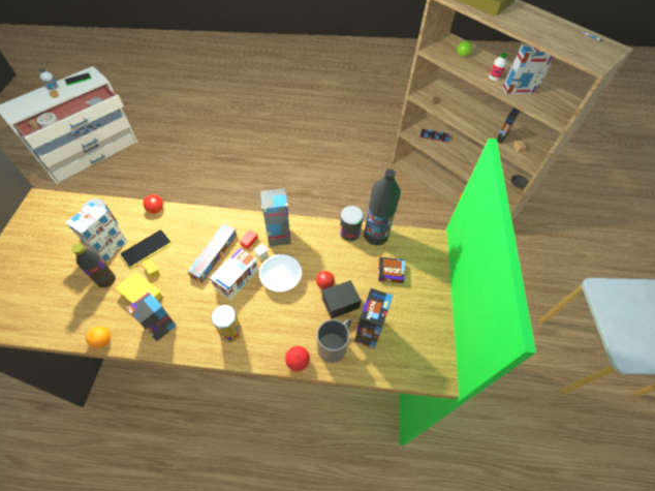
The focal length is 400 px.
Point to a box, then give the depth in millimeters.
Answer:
[212, 253], 1289 millimeters

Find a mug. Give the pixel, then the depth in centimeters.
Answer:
[333,339], 118.0 centimeters

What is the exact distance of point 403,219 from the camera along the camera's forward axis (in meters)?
2.600

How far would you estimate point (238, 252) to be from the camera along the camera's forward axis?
125.6 centimetres

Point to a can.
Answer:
(226, 324)

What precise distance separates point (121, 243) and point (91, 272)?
0.584 feet

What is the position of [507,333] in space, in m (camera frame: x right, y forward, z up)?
(0.378, 0.838, -0.184)

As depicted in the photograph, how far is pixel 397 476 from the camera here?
1.803 metres

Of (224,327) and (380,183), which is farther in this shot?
(380,183)

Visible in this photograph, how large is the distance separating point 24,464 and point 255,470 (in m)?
1.031

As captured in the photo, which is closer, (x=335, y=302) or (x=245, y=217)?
(x=335, y=302)

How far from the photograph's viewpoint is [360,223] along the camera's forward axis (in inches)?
51.32

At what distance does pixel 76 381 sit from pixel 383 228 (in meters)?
1.606

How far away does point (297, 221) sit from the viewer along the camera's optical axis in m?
1.418

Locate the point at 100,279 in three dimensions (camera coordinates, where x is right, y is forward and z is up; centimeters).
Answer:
(-68.9, 121.4, -10.3)

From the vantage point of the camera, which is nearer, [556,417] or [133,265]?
[133,265]

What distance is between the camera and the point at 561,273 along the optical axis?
241.1cm

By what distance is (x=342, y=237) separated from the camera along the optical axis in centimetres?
137.1

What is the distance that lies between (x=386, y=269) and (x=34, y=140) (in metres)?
2.201

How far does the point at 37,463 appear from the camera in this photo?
1.790m
